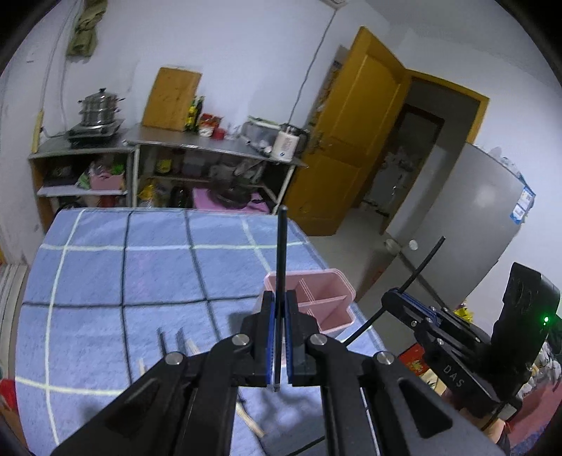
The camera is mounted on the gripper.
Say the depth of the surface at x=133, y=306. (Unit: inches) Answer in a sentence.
The surface at x=133, y=306 appears at a camera distance of 12.1 in.

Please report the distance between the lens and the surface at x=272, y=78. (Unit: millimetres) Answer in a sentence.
Along the camera's viewing axis, the surface at x=272, y=78 is 1313 mm out.

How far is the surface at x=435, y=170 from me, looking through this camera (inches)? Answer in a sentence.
From where the picture was taken, the surface at x=435, y=170 is about 86.6 in away.

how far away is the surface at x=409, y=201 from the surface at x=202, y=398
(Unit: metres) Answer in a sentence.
As the crow flies, the surface at x=202, y=398 to the surface at x=409, y=201 is 3.250 m.

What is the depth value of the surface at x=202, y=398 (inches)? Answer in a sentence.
The surface at x=202, y=398 lies at roughly 2.0 in from the camera.

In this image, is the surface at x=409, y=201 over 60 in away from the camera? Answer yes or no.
Yes.

